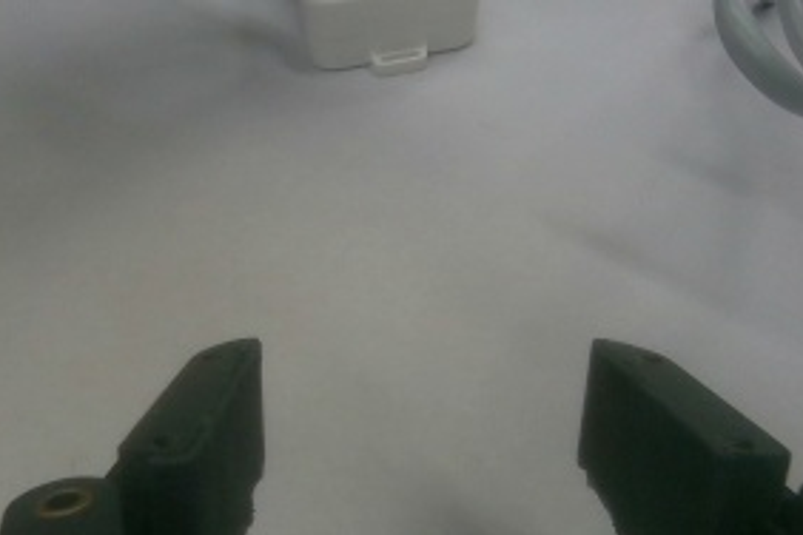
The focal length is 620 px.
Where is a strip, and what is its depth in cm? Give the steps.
Location: (385, 32)
Endpoints: (303, 35), (474, 35)
Span in pixels = 474 − 303 = 171 px
Real span ≈ 6.8 cm
Depth = focal length × real span ÷ span in pixels = 620 × 6.8 ÷ 171 = 24.7 cm
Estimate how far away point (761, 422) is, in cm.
14.7
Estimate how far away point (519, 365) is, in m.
0.162
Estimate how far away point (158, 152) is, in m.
0.228
